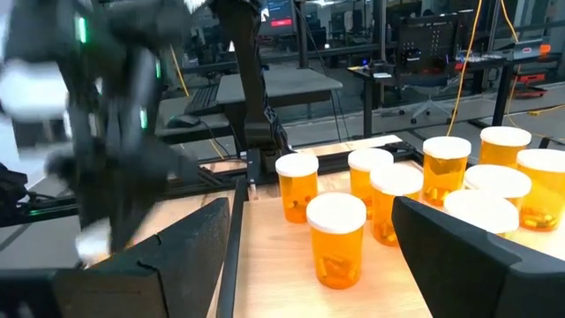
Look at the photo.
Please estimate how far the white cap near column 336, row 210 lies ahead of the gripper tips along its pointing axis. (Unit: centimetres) Moving straight along its axis, the tool tip reaches the level of the white cap near column 336, row 210 after 9.6 cm.
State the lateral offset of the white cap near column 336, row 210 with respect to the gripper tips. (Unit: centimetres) Laterally, the white cap near column 336, row 210 lies away from the gripper tips by 2.6 cm to the right.
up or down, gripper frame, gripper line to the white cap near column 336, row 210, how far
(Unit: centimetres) Seen from the wrist camera, the white cap near column 336, row 210 sits off the gripper axis vertically, at 5.8 cm down.
